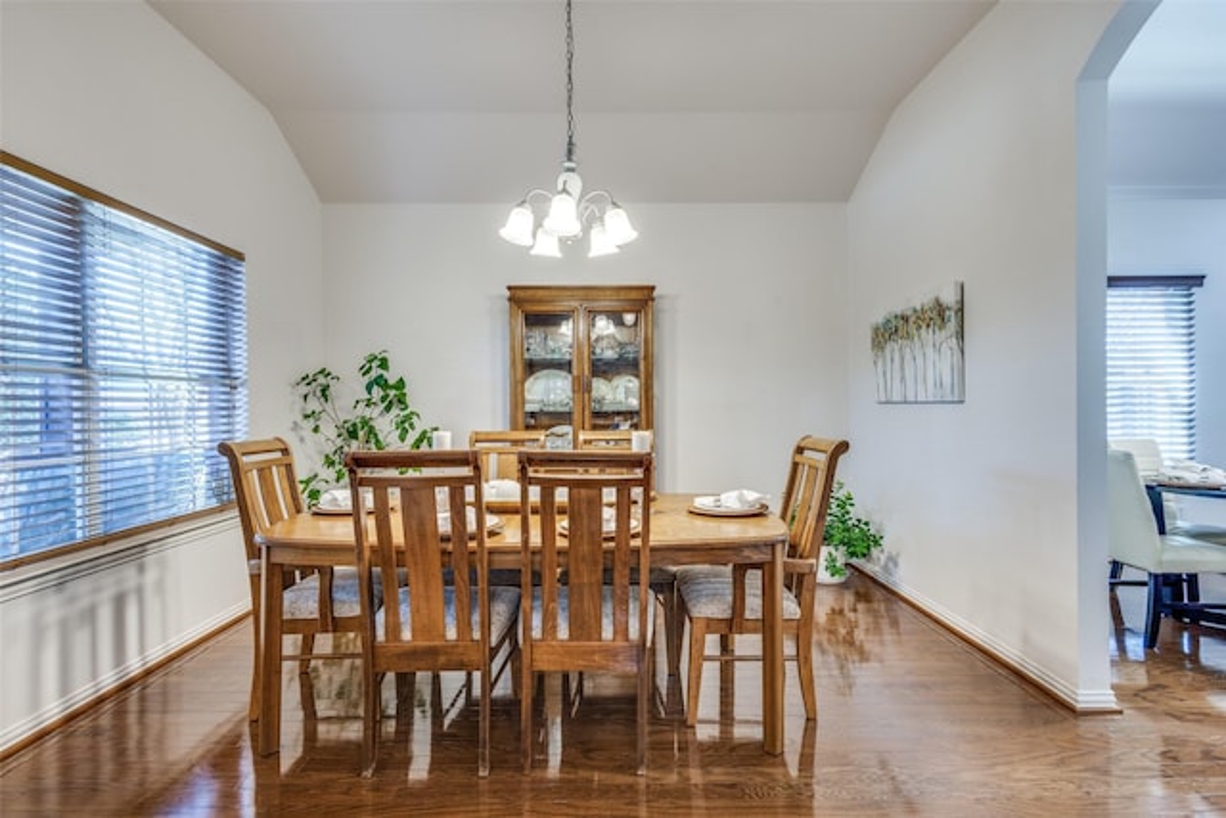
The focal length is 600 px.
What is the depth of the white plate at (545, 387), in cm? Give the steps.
Opposite edges: (524, 387), (572, 387)
Real size ≈ 31.8 cm
Apparent size = 572 − 524 = 48 px
Distance = focal length × real size ÷ apparent size = 600 × 31.8 ÷ 48 = 397.5 cm
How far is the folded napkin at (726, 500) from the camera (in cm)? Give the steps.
Opposite edges: (693, 500), (768, 500)
Real size ≈ 28.3 cm
Apparent size = 768 − 693 = 75 px
Distance = focal length × real size ÷ apparent size = 600 × 28.3 ÷ 75 = 226.4 cm
